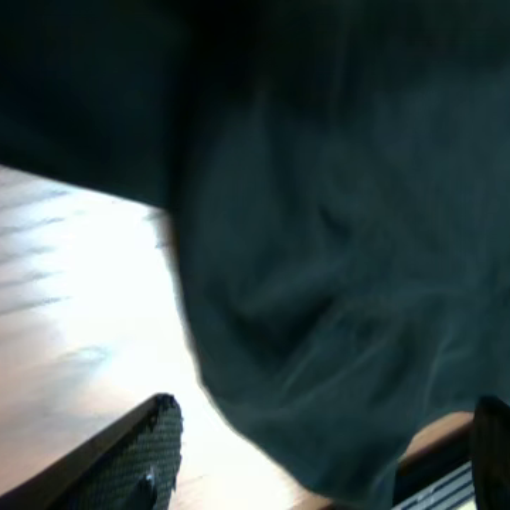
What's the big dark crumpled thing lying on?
It's lying on a light surface with a wood-grain look.
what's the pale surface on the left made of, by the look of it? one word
Wood
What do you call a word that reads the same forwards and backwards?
It's called a palindrome.
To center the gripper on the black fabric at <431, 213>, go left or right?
Right
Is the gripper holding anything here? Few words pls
Nothing clearly in its grip
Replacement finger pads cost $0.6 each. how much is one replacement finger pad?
One replacement finger pad costs $0.6.
